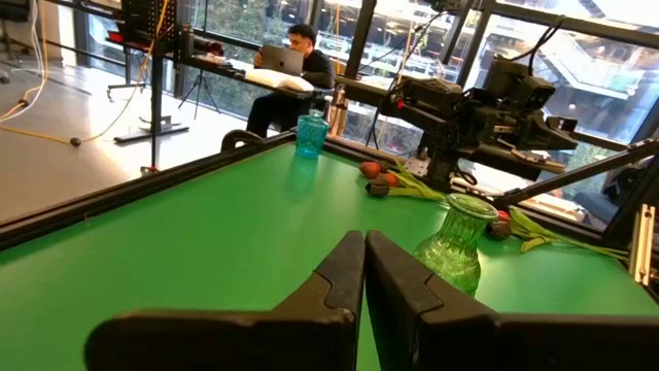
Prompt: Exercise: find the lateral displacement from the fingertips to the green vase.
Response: right: 106 mm

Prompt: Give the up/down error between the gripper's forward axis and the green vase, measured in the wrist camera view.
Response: down: 121 mm

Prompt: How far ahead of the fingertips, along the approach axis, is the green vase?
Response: 201 mm

